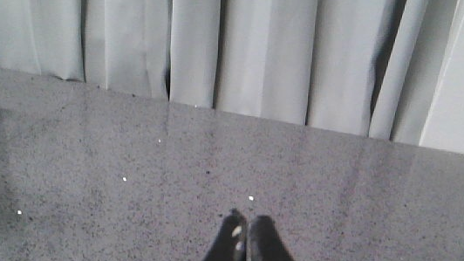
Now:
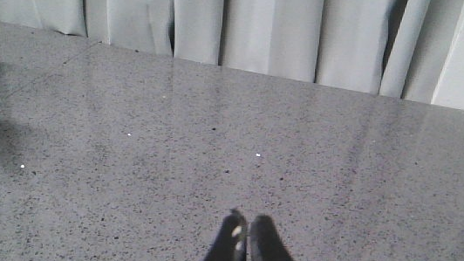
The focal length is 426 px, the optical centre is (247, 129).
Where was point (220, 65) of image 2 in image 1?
[214, 108]
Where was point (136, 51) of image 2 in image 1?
[133, 95]
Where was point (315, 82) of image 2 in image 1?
[306, 125]
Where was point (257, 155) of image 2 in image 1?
[250, 198]
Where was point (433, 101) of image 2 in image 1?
[420, 143]
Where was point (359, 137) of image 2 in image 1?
[350, 179]
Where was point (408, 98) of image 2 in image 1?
[396, 140]
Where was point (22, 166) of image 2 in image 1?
[19, 212]
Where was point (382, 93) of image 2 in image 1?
[371, 136]
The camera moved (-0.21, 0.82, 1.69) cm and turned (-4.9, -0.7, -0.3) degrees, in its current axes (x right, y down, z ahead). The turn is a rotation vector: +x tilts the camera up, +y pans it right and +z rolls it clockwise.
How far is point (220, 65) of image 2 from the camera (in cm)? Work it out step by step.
Same point in image 1: (214, 108)
Lens distortion: small
With the camera's turn undone = (214, 108) rotated by (4.9, 0.7, 0.3) degrees = (219, 71)
Parallax in y = 71 - 65 = 6 px, too small to triangulate
Estimated depth ~ 75.0 cm
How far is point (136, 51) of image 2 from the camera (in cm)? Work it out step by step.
Same point in image 1: (133, 95)
Lens distortion: small
With the camera's turn undone = (133, 95) rotated by (4.9, 0.7, 0.3) degrees = (138, 58)
Parallax in y = 58 - 51 = 7 px, too small to triangulate
Estimated depth ~ 74.7 cm
